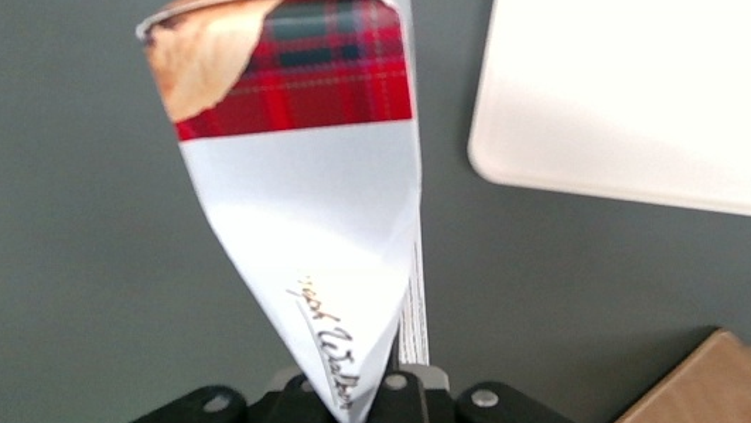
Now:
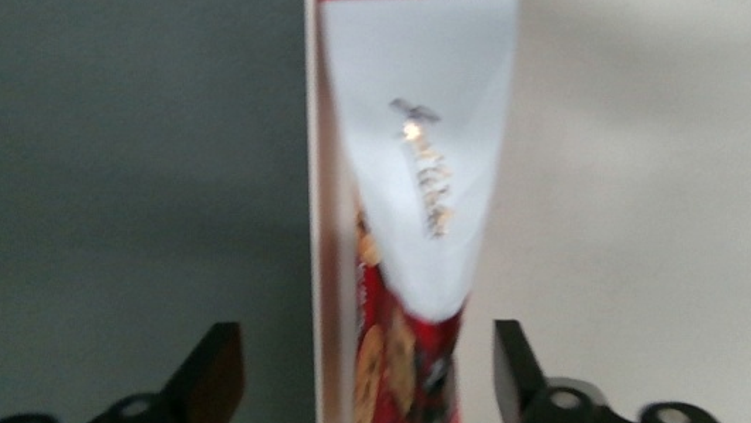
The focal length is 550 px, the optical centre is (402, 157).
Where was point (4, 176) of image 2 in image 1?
out of view
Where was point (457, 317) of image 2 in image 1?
moved
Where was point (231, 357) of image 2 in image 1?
on the gripper
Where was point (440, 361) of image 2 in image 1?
moved
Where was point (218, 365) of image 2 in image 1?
on the gripper
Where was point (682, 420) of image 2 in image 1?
on the gripper
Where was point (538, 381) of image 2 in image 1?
on the gripper
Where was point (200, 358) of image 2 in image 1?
on the gripper
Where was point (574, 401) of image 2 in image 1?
on the gripper
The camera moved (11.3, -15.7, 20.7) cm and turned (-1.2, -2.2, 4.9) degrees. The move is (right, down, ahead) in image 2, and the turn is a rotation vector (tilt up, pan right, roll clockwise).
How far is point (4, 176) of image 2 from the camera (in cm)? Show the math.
Same point in image 1: out of view, so can't triangulate
Estimated depth ≈ 23.5 cm
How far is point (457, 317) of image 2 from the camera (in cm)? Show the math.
Same point in image 1: it moved, so can't triangulate
Estimated depth ≈ 13.9 cm
